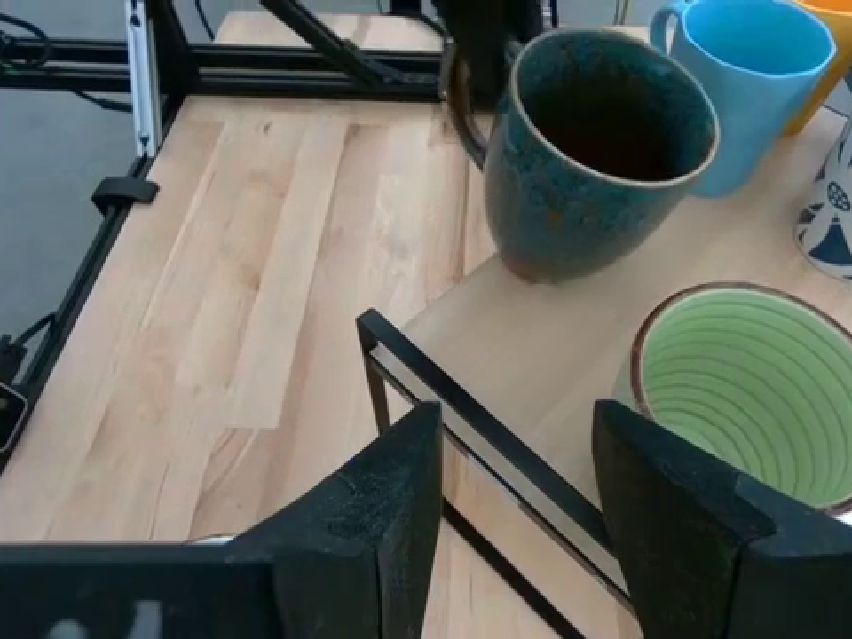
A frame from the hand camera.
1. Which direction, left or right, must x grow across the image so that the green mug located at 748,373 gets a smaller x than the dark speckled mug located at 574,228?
left
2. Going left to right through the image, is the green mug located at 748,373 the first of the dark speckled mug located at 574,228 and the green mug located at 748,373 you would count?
no
